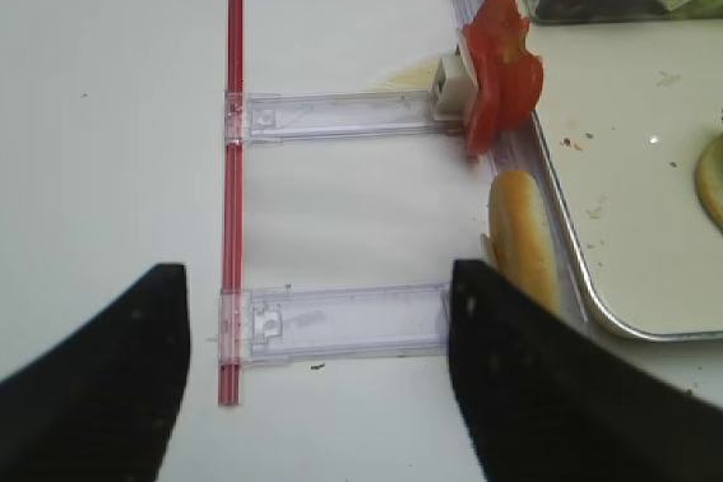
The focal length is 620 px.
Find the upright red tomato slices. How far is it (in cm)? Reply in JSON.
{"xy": [501, 75], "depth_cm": 36.9}
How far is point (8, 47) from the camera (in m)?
0.442
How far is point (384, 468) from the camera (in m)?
0.296
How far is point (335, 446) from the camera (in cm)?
30.1
